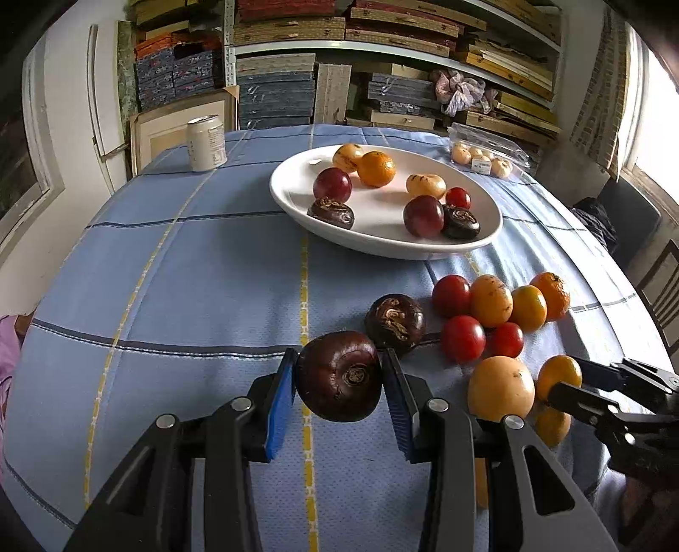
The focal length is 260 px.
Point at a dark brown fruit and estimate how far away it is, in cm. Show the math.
Location: (326, 209)
Edge pixels: (312, 204), (354, 220)
Size in the image = √((354 − 312)² + (220 − 204)²) = 45 px
Real size ≈ 3.8 cm
Distance = focal length × real size / size in the image = 260 × 3.8 / 45 = 22.0 cm
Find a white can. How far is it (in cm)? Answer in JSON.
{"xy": [203, 131], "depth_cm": 29.9}
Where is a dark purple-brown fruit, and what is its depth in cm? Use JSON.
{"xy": [338, 370], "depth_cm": 10.5}
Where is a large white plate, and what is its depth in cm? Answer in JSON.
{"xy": [376, 223], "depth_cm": 25.0}
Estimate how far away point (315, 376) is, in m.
0.104
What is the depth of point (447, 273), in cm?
21.7
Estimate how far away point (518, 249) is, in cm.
25.7
